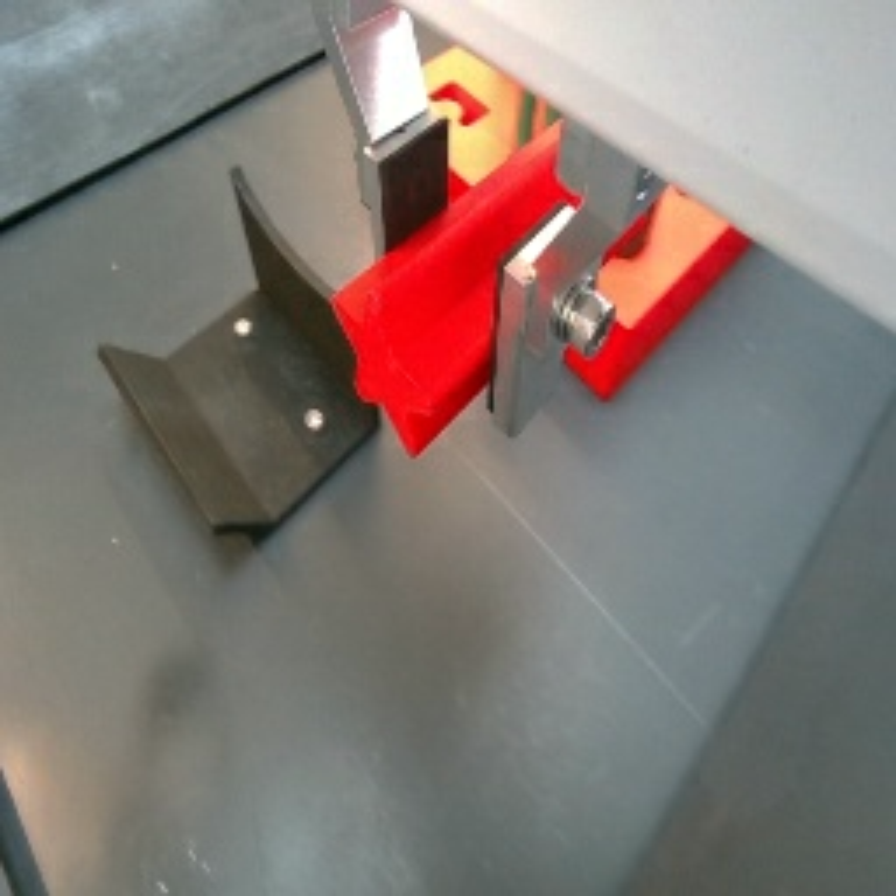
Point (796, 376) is 0 millimetres above the work surface.
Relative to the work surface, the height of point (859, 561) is 23 millimetres.
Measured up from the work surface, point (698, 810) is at 16 millimetres.
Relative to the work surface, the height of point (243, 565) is 0 millimetres.
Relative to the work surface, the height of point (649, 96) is 228 millimetres.
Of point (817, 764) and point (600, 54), point (817, 764) is lower.
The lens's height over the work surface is 264 millimetres.
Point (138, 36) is 46 millimetres above the work surface.
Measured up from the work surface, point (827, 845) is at 49 millimetres.
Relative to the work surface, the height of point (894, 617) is 40 millimetres.
